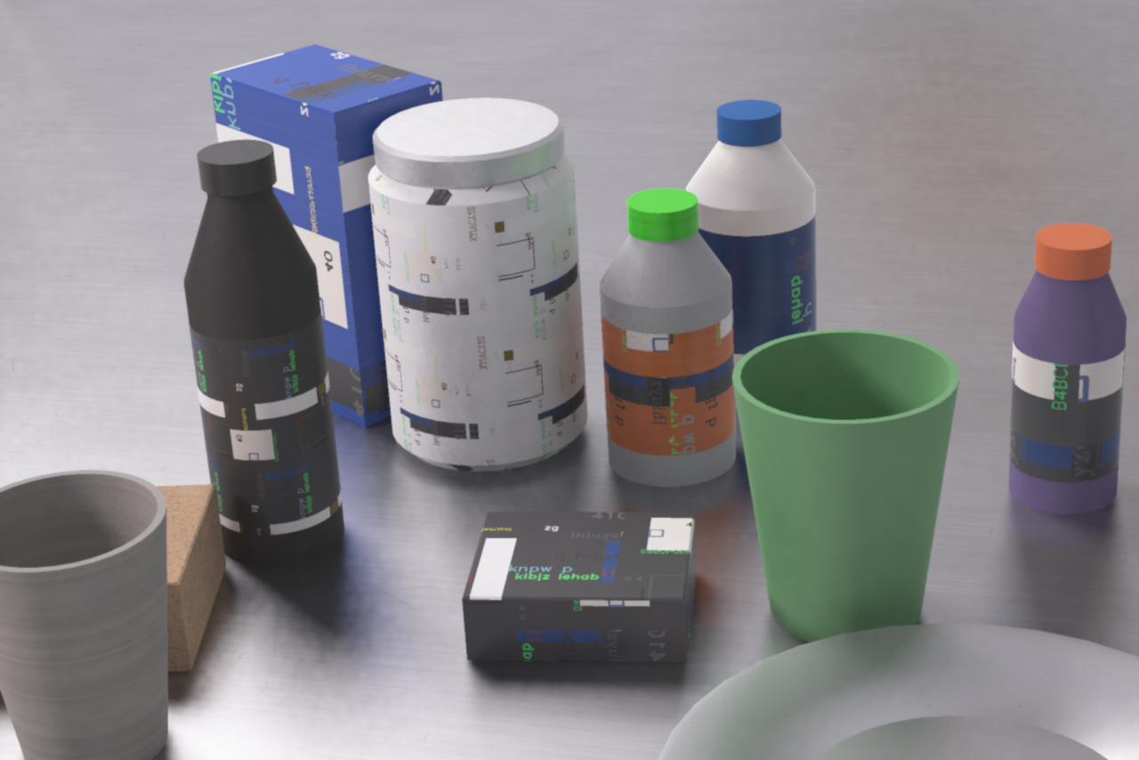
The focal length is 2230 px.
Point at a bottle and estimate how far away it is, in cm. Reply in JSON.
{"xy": [759, 224], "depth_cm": 102.4}
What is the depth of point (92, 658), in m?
0.760
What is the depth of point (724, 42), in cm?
157.8
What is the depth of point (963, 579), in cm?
88.1
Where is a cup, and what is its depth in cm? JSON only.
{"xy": [845, 475], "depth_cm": 79.9}
